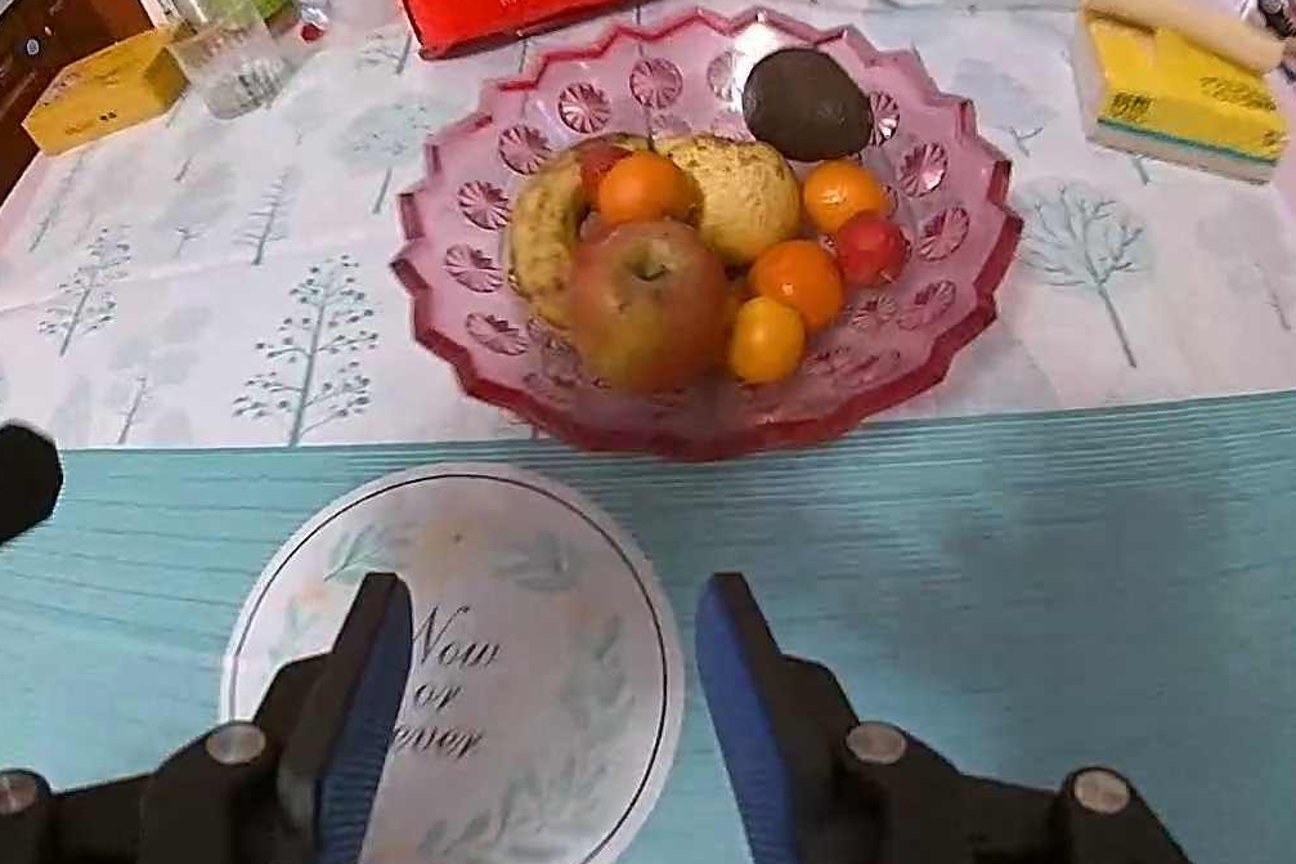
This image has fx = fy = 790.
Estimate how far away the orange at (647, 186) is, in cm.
33.5
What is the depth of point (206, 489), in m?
0.38
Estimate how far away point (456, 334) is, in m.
0.32
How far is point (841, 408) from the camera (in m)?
0.25
